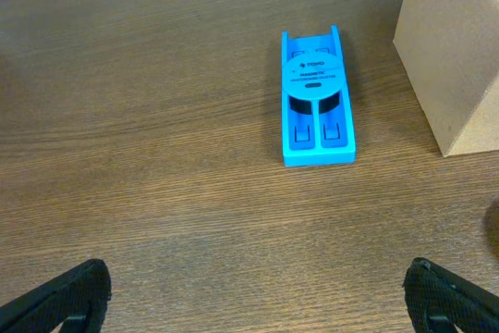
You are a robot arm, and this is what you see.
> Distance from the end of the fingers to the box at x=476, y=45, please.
172 mm
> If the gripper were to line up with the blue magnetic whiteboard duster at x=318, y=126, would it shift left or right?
right
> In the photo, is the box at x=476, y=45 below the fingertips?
no
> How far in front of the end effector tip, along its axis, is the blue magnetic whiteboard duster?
143 mm
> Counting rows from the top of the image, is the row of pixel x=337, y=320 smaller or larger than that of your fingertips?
larger
